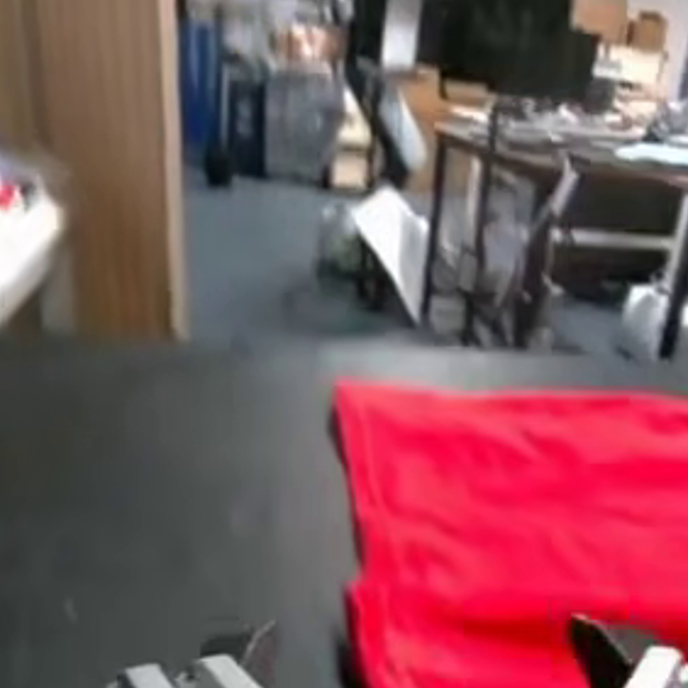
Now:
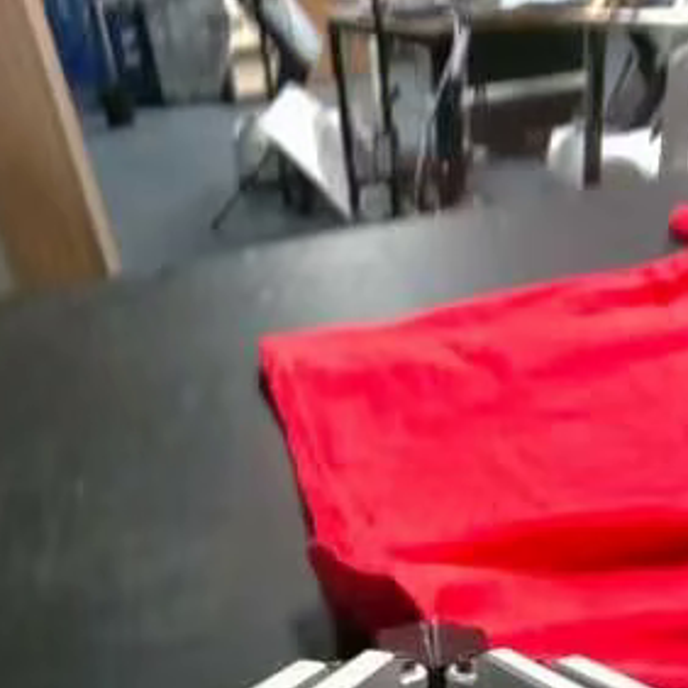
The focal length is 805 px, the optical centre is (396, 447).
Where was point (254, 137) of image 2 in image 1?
[343, 226]
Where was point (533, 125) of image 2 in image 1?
[610, 276]
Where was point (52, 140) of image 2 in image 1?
[152, 183]
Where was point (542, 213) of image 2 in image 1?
[667, 380]
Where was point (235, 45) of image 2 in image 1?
[343, 137]
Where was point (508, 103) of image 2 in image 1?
[592, 249]
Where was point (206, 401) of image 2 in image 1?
[254, 522]
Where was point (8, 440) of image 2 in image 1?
[4, 514]
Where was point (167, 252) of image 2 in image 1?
[231, 314]
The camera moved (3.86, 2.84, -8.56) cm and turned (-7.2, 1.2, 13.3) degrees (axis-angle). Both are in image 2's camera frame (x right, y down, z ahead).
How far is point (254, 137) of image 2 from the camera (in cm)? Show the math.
Match in image 1: (343, 226)
Lens distortion: small
Without the rotation = (343, 226) rotated by (7.2, -1.2, -13.3) degrees = (260, 134)
Parallax in x = 260 - 254 = 6 px, too small to triangulate
Estimated depth ≈ 375.1 cm
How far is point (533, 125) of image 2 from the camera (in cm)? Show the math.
Match in image 1: (610, 276)
Lens distortion: small
Without the rotation = (610, 276) rotated by (7.2, -1.2, -13.3) degrees = (542, 124)
Parallax in x = 542 - 533 = 9 px, too small to triangulate
Estimated depth ≈ 391.1 cm
